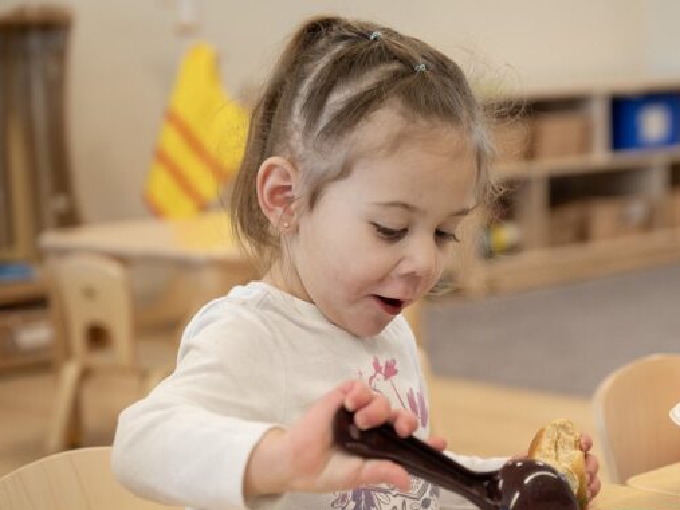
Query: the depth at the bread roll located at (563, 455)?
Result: The bread roll located at (563, 455) lies at roughly 150.3 centimeters from the camera.
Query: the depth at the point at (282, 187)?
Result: The point at (282, 187) lies at roughly 153.9 centimeters from the camera.
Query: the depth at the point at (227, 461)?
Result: The point at (227, 461) lies at roughly 128.3 centimeters from the camera.
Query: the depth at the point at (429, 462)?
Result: The point at (429, 462) lies at roughly 127.5 centimeters from the camera.
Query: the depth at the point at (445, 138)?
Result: The point at (445, 138) lies at roughly 150.3 centimeters from the camera.
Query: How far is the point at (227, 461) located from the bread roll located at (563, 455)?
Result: In the real scene, the point at (227, 461) and the bread roll located at (563, 455) are separated by 30.1 centimeters, point to point.
